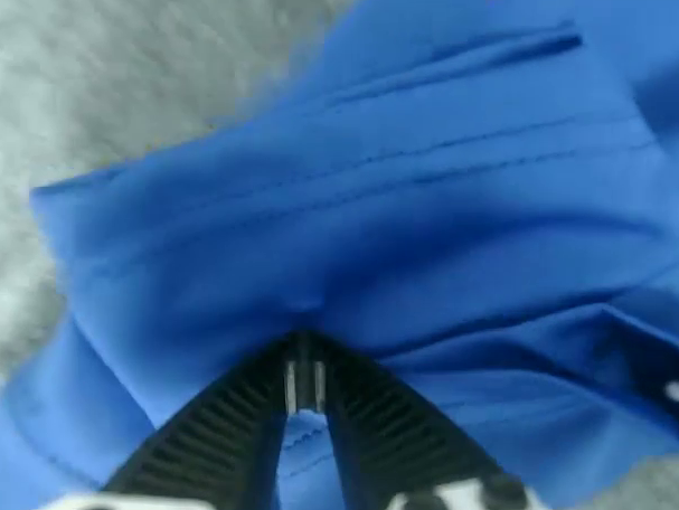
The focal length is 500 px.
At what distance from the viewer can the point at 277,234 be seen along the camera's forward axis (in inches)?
4.42

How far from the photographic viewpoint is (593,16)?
10.3 centimetres

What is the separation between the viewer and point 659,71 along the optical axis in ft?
0.35

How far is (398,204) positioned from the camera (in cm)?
11.0

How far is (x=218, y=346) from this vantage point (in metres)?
0.12

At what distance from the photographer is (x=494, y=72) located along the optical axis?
0.353 ft

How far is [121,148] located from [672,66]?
0.12 meters

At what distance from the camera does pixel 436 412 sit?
0.10 meters

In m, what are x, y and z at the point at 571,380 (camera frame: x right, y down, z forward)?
(0.055, 0.030, 0.120)

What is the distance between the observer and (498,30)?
105mm

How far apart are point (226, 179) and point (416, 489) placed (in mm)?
71

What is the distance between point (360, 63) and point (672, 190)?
0.07 m

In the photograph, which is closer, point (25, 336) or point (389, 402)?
point (389, 402)

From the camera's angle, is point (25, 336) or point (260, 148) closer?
point (260, 148)

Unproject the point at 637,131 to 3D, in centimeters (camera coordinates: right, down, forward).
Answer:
(6.4, -2.7, 11.0)

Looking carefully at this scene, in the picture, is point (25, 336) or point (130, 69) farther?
point (25, 336)

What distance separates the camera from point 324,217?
0.364ft

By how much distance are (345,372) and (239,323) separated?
2.7 centimetres

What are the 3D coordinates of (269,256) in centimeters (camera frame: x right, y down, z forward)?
(-1.6, 0.0, 11.3)

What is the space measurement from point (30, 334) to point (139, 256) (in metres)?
0.04
